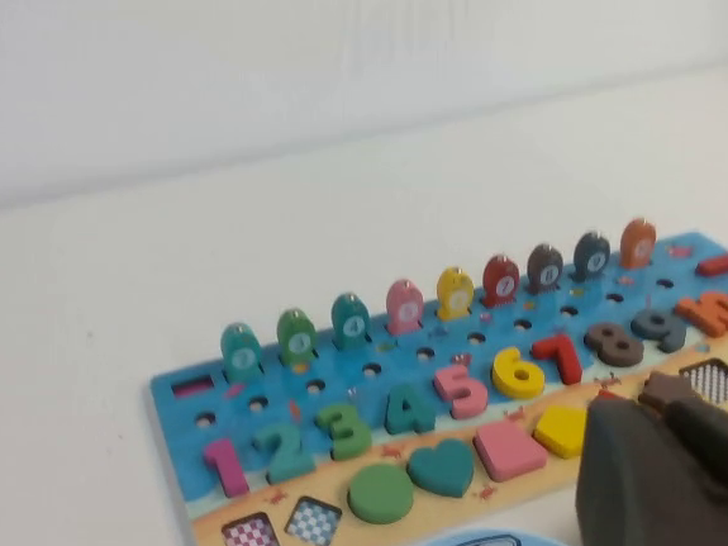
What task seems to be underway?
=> Placing pieces into a puzzle board
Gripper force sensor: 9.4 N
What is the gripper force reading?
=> 9.4 N
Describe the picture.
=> A colourful toy board with numbers, shapes and upright numbered pieces sits on a white surface, with a dark blurry gripper part at the lower right.
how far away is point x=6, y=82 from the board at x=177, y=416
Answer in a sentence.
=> I'd say 37.5 cm.
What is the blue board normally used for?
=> Teaching children numbers and shapes
